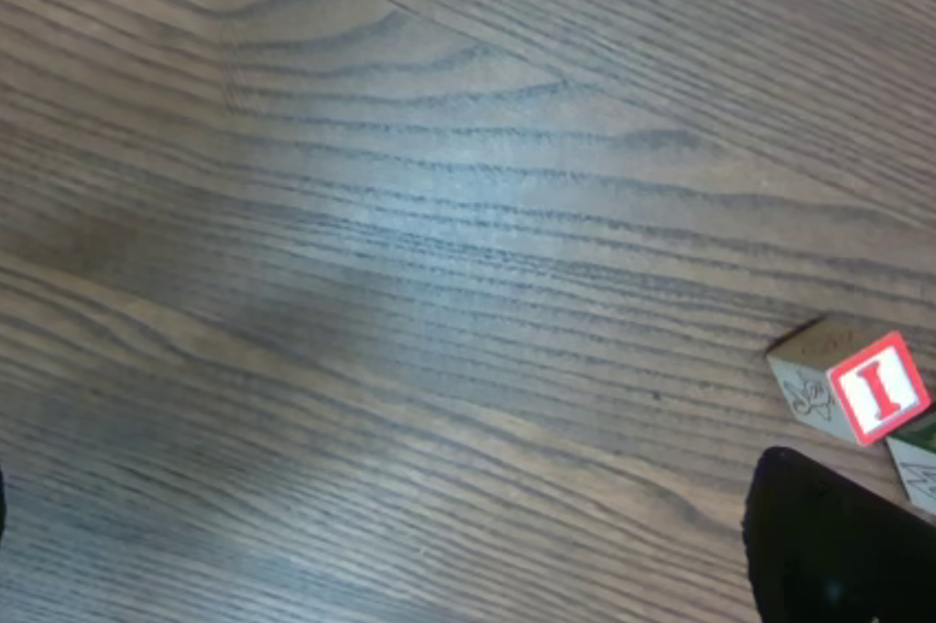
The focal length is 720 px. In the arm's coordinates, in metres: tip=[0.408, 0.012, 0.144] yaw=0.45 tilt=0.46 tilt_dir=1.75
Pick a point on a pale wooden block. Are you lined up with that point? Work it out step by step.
Pale wooden block: pixel (842, 364)
Spot straight below the gripper: (302, 327)
Offset right in the picture ≈ 0.177 m
Offset up in the picture ≈ -0.010 m
Picture right, in the arm's axes = (cos(yaw), sin(yaw)) = (cos(0.45), sin(0.45)) = (0.900, 0.435)
Picture up, in the arm's axes = (-sin(yaw), cos(yaw)) = (-0.435, 0.900)
Move = offset right · picture right + offset up · picture up = 0.177 · (0.900, 0.435) + (-0.010) · (-0.435, 0.900) = (0.164, 0.068) m
New position = tip + move = (0.408, 0.012) + (0.164, 0.068) = (0.572, 0.080) m
Distance to move = √(0.164² + 0.068²) = 0.178 m
Lined up (within 0.02 m)? 0.178 ≥ 0.02, so no
